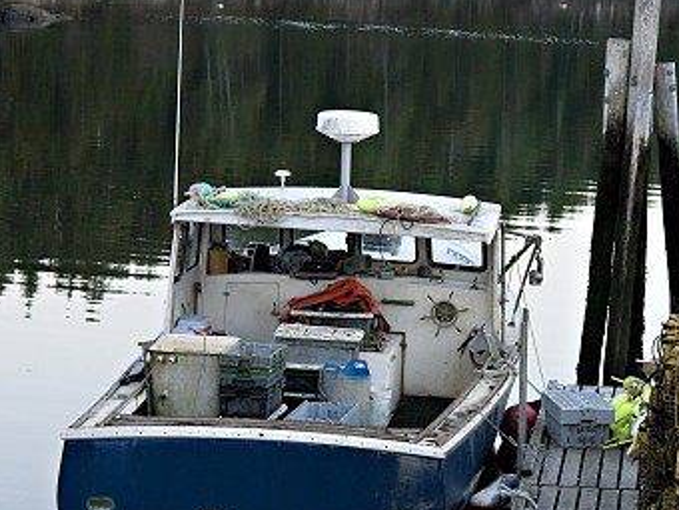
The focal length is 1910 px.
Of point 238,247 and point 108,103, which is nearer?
point 238,247

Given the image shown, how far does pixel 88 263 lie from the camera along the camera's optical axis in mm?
24147

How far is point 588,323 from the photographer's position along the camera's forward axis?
17458 millimetres

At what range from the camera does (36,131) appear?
36.1 m

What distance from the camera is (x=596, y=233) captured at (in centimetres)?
1712

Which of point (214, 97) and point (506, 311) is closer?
point (506, 311)

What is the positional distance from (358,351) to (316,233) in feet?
7.28

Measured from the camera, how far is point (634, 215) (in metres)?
16.9

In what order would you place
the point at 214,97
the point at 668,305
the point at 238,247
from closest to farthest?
the point at 238,247 → the point at 668,305 → the point at 214,97

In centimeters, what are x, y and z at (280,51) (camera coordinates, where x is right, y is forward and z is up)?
(-168, 5532, 585)

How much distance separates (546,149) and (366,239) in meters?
21.3

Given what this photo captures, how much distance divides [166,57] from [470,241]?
3766 centimetres

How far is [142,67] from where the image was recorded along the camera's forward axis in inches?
1917

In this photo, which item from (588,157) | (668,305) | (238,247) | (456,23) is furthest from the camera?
(456,23)

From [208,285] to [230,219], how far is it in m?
0.99

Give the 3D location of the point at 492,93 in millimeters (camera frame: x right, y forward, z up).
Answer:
(3746, 46856, 3975)

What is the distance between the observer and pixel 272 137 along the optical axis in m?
36.6

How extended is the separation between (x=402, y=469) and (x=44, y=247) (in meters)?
13.1

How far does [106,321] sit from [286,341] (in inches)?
266

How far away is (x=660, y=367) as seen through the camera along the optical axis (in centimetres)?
1143

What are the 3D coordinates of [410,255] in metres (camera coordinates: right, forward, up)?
(0.59, 15.83, 0.00)

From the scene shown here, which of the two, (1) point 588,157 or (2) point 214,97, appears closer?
(1) point 588,157

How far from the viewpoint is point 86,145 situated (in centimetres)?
3470
